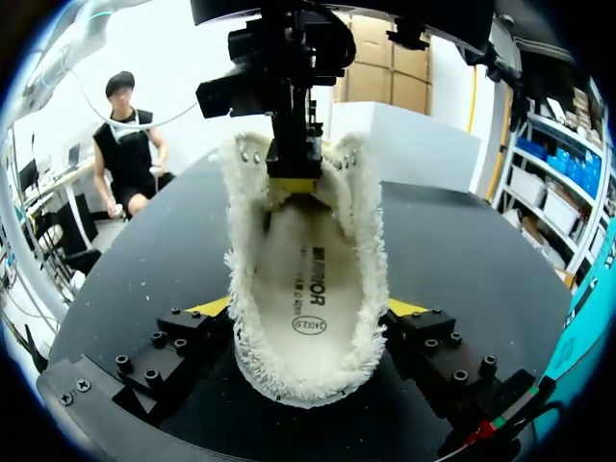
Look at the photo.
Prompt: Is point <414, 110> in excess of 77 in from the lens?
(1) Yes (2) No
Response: 2

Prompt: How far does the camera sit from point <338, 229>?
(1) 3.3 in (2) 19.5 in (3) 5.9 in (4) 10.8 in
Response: 3

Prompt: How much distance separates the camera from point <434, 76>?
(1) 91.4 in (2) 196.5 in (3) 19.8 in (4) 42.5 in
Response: 4

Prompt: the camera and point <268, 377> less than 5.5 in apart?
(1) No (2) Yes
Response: 2

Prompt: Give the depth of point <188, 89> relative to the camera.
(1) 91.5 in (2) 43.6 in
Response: 2

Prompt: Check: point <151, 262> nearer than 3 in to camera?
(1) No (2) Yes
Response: 1

